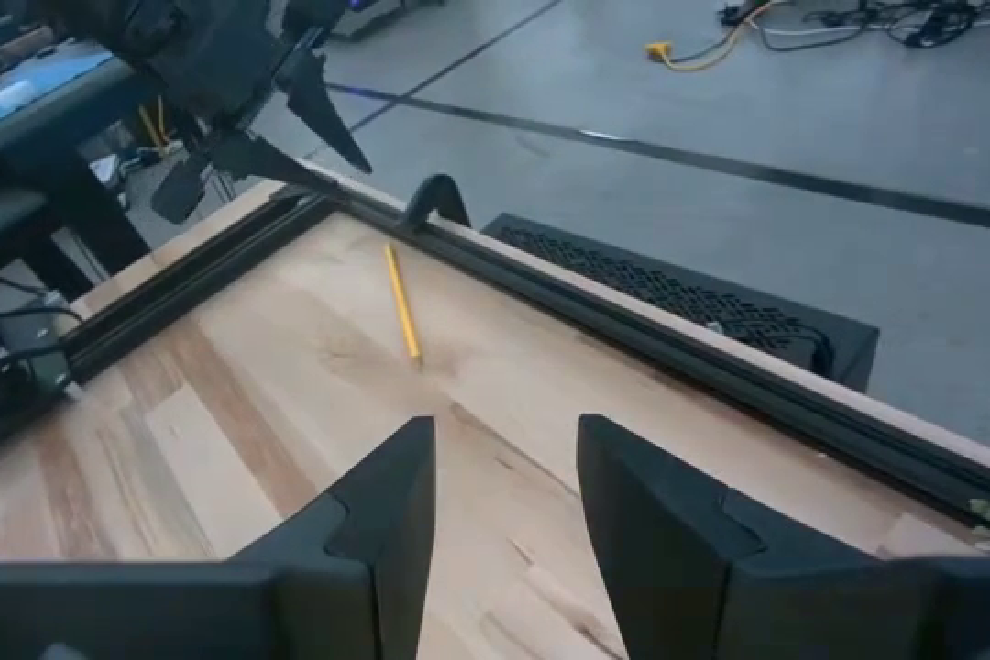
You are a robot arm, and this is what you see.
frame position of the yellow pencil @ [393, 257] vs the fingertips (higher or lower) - Higher
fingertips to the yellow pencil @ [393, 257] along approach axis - 17.3 inches
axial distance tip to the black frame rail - 5.3 inches
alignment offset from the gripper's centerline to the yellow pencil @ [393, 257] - Left: 2.4 inches and down: 2.8 inches
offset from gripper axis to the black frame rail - Right: 8.2 inches and down: 3.8 inches
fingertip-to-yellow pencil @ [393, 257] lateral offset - Left: 2.4 inches
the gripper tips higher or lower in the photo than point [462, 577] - Higher
